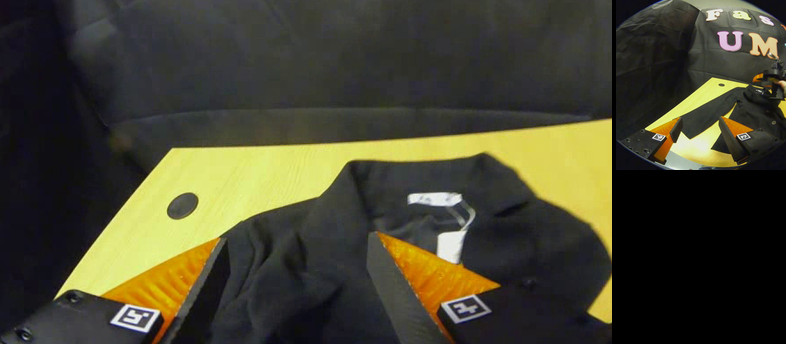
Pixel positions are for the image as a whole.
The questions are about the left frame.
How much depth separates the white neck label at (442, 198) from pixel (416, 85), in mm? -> 163
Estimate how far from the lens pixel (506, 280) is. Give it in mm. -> 172
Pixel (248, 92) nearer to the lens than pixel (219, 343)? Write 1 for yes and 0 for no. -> 0
